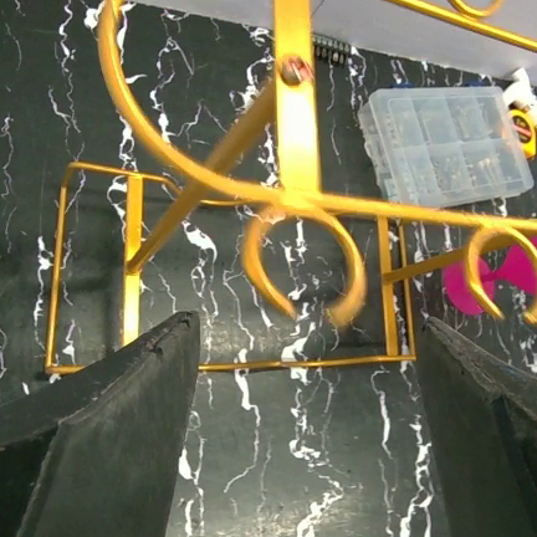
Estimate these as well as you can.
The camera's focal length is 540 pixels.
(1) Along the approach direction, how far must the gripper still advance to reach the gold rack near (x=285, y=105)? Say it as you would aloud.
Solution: Five centimetres
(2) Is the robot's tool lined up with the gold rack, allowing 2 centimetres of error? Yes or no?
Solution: No
